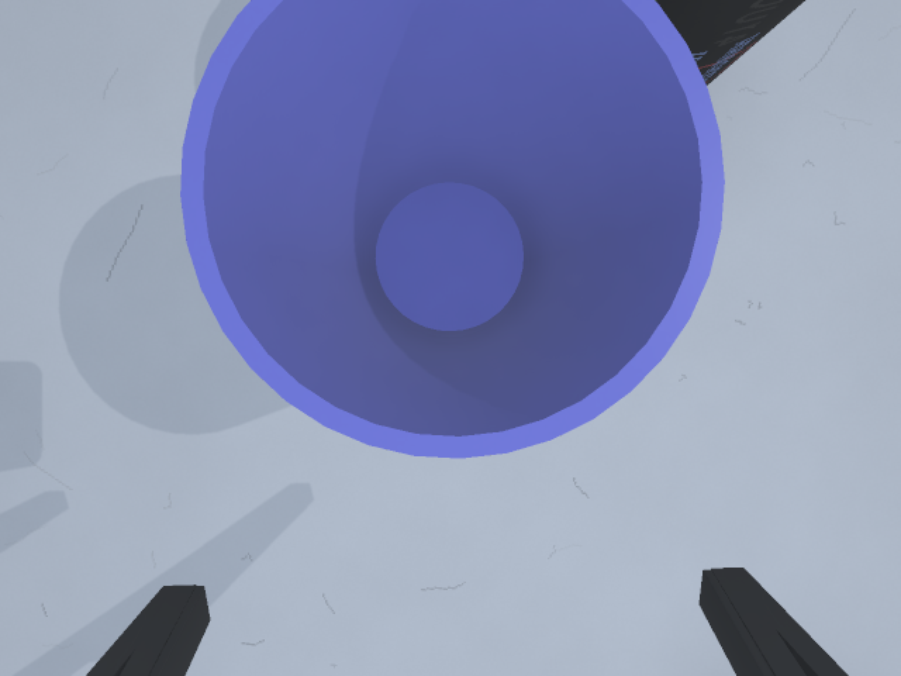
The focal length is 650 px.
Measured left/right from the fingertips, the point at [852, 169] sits 12.4 cm to the right.
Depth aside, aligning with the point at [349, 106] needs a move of 1.9 cm to the left and 5.9 cm up.
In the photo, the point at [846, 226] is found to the right of the gripper.
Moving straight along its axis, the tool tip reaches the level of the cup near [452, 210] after 12.8 cm.
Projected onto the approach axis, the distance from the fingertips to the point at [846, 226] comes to 13.0 cm.
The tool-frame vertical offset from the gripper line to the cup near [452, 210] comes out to 3.1 cm up.
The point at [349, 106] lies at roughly 12.2 cm from the camera.
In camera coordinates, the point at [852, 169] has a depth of 19.9 cm.
